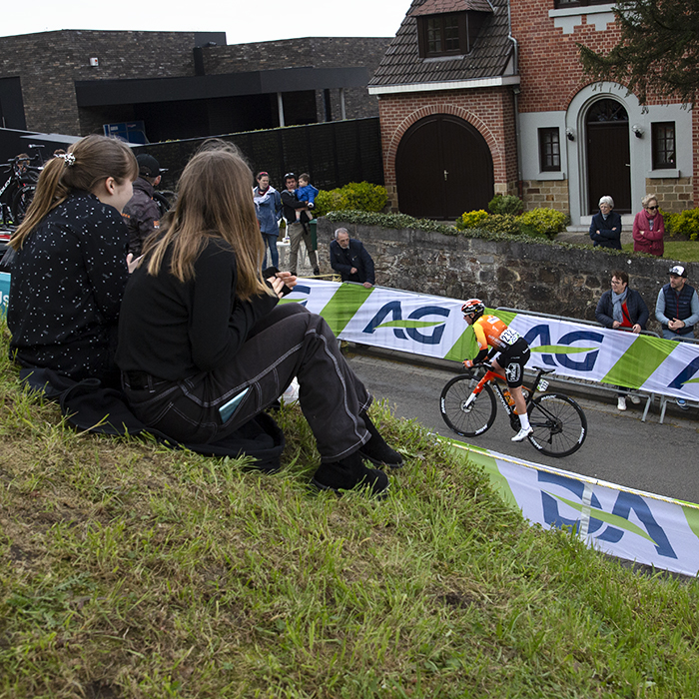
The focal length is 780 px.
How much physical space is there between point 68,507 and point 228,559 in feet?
2.42

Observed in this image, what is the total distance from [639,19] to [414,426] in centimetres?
1378

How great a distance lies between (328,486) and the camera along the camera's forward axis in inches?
157

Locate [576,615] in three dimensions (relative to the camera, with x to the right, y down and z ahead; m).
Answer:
(1.01, 1.19, 3.50)

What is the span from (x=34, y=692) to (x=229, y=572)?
35.4 inches

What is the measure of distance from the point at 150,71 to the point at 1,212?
1794 cm

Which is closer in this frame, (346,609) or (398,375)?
(346,609)

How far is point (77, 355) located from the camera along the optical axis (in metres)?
4.02

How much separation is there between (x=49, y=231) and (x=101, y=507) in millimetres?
1453

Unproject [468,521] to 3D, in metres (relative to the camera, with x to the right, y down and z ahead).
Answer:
(0.64, 0.92, 4.18)

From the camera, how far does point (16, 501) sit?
3.30m

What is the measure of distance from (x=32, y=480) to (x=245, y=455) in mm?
1002

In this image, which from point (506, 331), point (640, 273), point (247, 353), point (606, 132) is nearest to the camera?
point (247, 353)

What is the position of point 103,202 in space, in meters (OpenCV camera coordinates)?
(-1.31, -0.78, 4.18)

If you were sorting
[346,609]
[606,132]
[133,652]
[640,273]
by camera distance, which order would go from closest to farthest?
[133,652]
[346,609]
[640,273]
[606,132]

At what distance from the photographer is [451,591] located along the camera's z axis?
3.44 m

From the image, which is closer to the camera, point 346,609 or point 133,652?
point 133,652

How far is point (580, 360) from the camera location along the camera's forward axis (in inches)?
458

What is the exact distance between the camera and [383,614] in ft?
10.3

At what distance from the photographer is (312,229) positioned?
18.0 m

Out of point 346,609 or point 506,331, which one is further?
point 506,331

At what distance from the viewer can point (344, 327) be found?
1395 centimetres

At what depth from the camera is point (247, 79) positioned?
29266 mm
